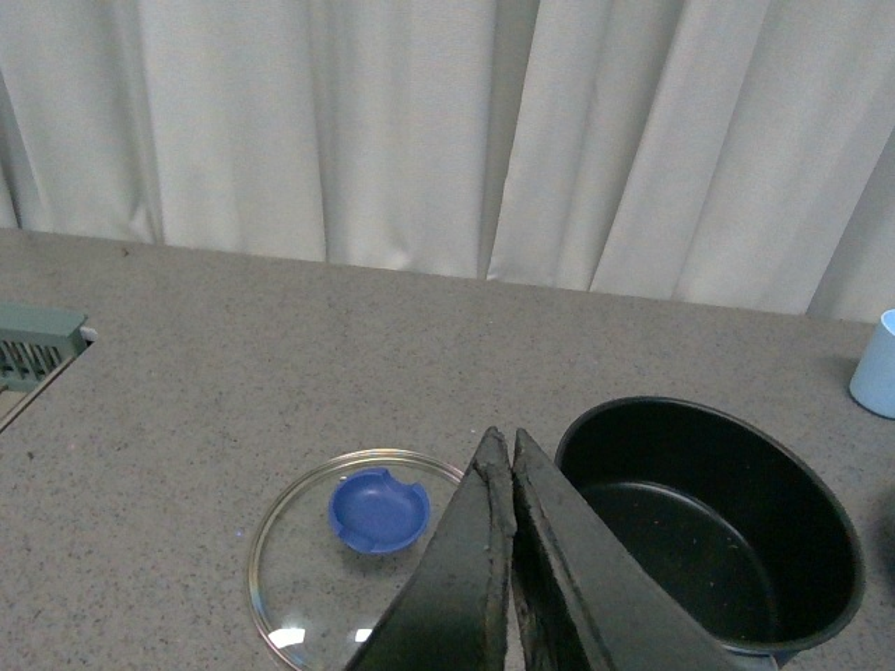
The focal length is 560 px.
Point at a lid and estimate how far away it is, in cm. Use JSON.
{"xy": [322, 594], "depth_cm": 33.9}
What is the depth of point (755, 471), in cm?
36.8
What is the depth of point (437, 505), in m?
0.399
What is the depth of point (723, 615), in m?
0.344
